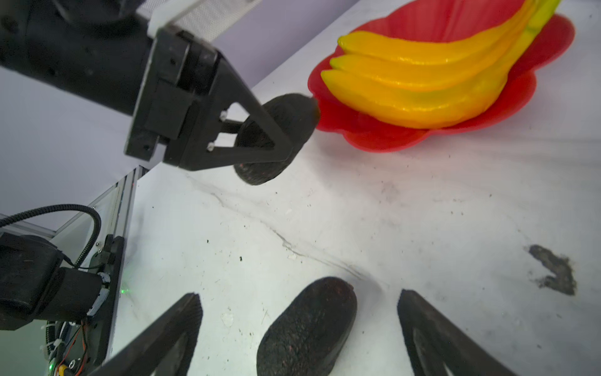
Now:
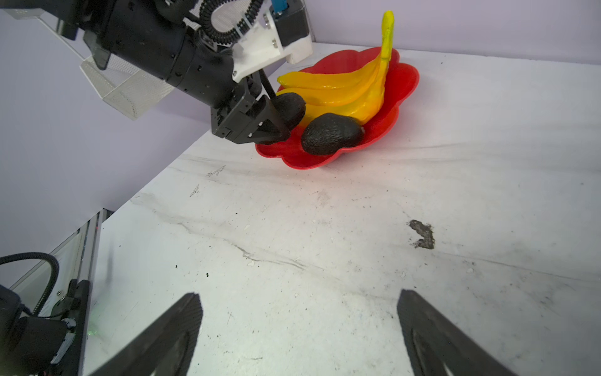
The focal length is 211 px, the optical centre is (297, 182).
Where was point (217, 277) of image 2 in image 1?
[252, 264]
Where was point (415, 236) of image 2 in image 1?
[540, 269]
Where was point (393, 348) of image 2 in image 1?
out of view
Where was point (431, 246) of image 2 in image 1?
[570, 291]
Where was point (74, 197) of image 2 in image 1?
[112, 150]
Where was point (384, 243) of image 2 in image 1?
[485, 270]
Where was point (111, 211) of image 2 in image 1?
[146, 169]
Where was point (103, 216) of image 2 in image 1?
[139, 174]
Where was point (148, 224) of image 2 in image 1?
[181, 189]
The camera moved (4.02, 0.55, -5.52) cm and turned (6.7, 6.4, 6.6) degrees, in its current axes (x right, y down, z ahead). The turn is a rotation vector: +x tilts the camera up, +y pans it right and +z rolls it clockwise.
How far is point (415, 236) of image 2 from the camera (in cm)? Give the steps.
Same point in image 1: (540, 269)
Lens distortion: small
Corrected for the turn = (540, 269) rotated by (-6.7, -6.4, -6.6) degrees = (509, 261)
Disparity in x = 509 − 415 = 94 px
Pixels from centre = 509 − 297 = 212 px
Depth = (focal length × move right − pixels from centre × move ahead) ÷ disparity = (211 × 4.02 − 212 × (-5.52)) ÷ 94 = (848.22 − (-1170.24)) ÷ 94 = 2018.46 ÷ 94 = 21.5 cm
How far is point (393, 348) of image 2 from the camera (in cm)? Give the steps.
Same point in image 1: out of view, so can't triangulate
Estimated depth ≈ 17.7 cm
